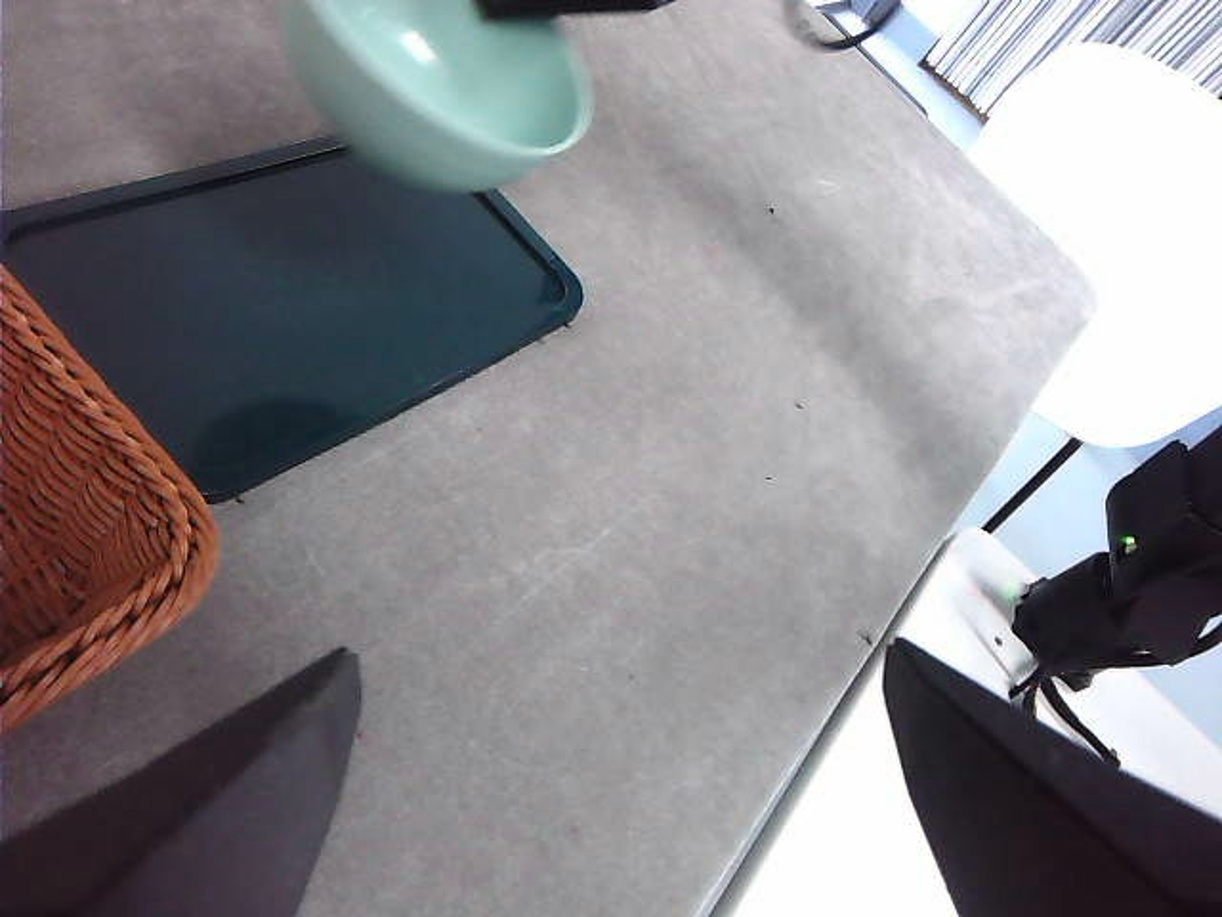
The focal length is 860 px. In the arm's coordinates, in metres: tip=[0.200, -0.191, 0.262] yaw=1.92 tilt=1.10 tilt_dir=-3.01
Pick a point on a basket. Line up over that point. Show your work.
Basket: at (77, 518)
Spot straight below the gripper: below the image
Gap right in the image ≈ -0.125 m
Gap up in the image ≈ 0.123 m
Image right, in the arm's axes = (cos(yaw), sin(yaw)) = (cos(1.92), sin(1.92)) = (-0.342, 0.940)
Image up, in the arm's axes = (-sin(yaw), cos(yaw)) = (-0.940, -0.342)
Move = gap right × image right + gap up × image up = -0.125 × (-0.342, 0.940) + 0.123 × (-0.940, -0.342) = (-0.073, -0.160) m
Target = tip + move = (0.200, -0.191) + (-0.073, -0.160) = (0.127, -0.351) m
Length of the move = √((-0.073)² + (-0.160)²) = 0.176 m
Already lined up (within 0.02 m)? 0.176 ≥ 0.02, so no
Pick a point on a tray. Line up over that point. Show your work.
Tray: at (287, 327)
Spot straight below the gripper: below the image
Gap right in the image ≈ -0.085 m
Gap up in the image ≈ 0.263 m
Image right, in the arm's axes = (cos(yaw), sin(yaw)) = (cos(1.92), sin(1.92)) = (-0.342, 0.940)
Image up, in the arm's axes = (-sin(yaw), cos(yaw)) = (-0.940, -0.342)
Move = gap right × image right + gap up × image up = -0.085 × (-0.342, 0.940) + 0.263 × (-0.940, -0.342) = (-0.218, -0.170) m
Target = tip + move = (0.200, -0.191) + (-0.218, -0.170) = (-0.018, -0.361) m
Length of the move = √((-0.218)² + (-0.170)²) = 0.276 m
Already lined up (within 0.02 m)? 0.276 ≥ 0.02, so no
